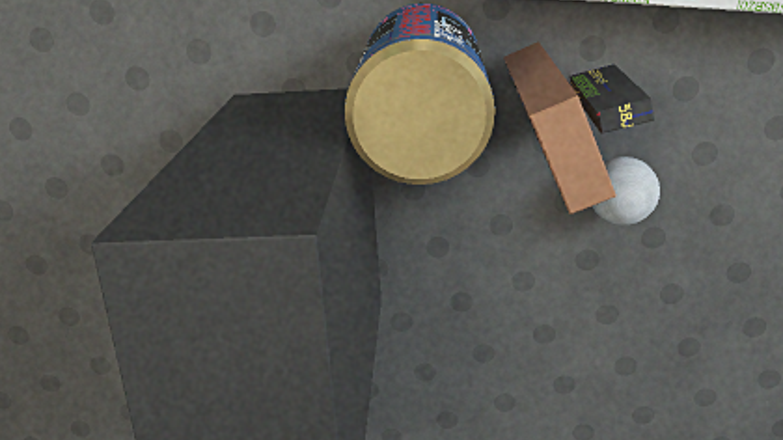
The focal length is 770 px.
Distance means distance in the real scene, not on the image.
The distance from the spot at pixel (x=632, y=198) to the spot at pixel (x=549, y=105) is 12.9 centimeters.
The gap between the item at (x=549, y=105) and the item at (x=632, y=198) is 3.0 centimeters.
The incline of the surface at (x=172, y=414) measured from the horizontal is 0 degrees.
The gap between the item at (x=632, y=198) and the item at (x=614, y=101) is 3.9 centimeters.
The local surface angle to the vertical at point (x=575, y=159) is 90 degrees.
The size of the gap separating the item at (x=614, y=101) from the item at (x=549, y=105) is 0.7 centimeters.
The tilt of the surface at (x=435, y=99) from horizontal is 0 degrees.
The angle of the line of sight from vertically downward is 23 degrees.
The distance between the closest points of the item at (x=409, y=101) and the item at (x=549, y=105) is 1.4 centimeters.
